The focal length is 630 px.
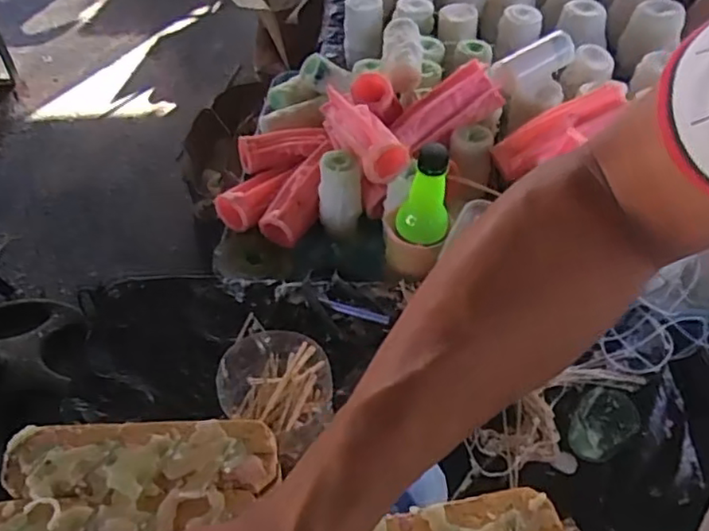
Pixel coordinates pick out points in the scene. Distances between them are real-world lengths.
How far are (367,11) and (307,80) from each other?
6.62 inches

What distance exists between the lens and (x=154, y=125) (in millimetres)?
2288

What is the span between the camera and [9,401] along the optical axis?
1482 millimetres

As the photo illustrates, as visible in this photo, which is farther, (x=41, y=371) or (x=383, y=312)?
(x=41, y=371)

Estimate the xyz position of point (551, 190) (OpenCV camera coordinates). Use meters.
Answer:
(0.102, -0.039, 0.331)

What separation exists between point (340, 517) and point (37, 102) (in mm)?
2626

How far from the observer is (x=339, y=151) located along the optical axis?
774 mm

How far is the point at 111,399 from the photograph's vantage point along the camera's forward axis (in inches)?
25.16

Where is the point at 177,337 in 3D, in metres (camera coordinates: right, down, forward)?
(-0.192, 0.078, 0.675)

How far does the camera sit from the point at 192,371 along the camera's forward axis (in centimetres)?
65.4

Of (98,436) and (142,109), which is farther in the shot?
(142,109)

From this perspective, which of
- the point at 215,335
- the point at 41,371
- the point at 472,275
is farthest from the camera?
the point at 41,371

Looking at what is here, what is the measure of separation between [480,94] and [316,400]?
0.461 meters

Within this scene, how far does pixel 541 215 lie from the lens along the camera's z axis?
32.7 centimetres

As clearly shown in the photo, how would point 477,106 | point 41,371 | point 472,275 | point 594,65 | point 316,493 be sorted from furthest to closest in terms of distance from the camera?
point 41,371, point 594,65, point 477,106, point 472,275, point 316,493

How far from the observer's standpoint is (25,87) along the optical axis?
8.261ft

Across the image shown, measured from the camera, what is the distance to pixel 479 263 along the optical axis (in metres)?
0.325

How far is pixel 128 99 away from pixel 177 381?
2.088 m

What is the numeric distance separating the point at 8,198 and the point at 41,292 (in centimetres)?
55.5

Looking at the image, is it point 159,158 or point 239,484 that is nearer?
point 239,484

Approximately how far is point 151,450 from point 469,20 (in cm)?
83.4

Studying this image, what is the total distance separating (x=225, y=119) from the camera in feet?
6.218

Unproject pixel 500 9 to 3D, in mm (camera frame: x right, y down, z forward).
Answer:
(242, -424, 1049)
